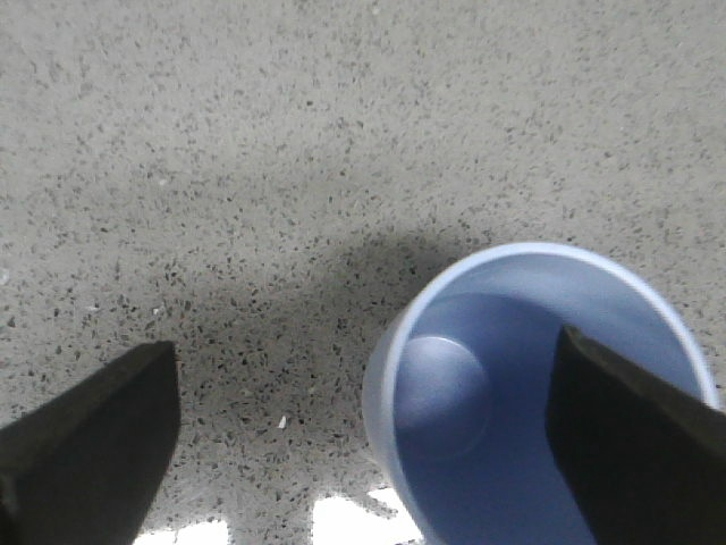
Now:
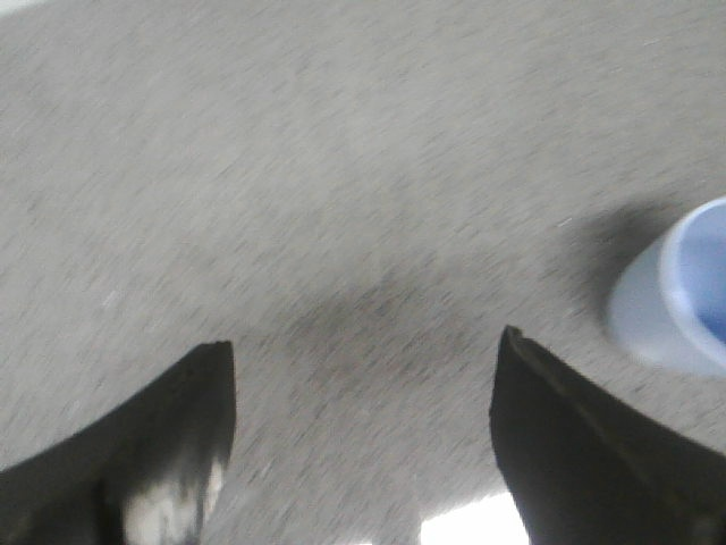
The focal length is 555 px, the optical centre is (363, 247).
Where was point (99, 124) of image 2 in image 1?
out of view
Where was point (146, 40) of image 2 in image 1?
out of view
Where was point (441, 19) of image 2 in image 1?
out of view
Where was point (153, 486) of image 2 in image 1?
moved
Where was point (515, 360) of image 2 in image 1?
on the gripper
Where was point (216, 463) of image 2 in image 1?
on the gripper
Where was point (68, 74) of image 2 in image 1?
out of view
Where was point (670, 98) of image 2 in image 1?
out of view
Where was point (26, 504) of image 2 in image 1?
on the gripper
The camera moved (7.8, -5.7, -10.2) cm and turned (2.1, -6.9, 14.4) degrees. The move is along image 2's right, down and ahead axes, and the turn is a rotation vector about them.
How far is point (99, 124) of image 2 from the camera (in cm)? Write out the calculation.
Match in image 1: out of view, so can't triangulate
Depth ~ 38.8 cm
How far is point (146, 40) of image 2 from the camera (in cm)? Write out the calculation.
Match in image 1: out of view, so can't triangulate
Depth ~ 40.6 cm
